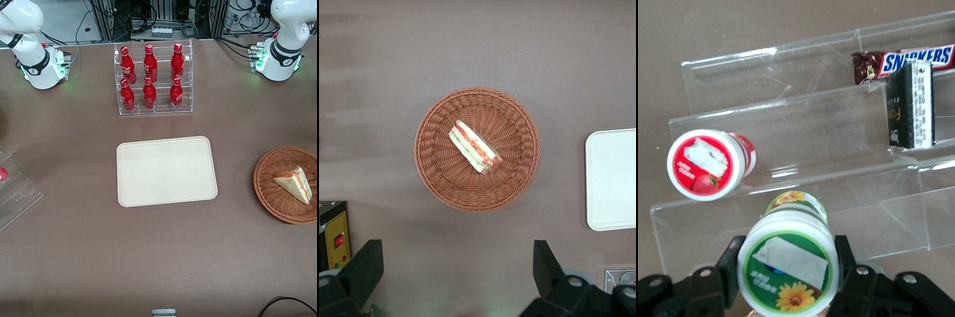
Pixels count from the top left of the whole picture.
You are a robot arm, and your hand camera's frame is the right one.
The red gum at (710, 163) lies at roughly 18.7 centimeters from the camera.
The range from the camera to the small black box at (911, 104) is 21.9 centimeters.
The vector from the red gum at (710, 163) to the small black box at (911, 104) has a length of 17.2 centimeters.
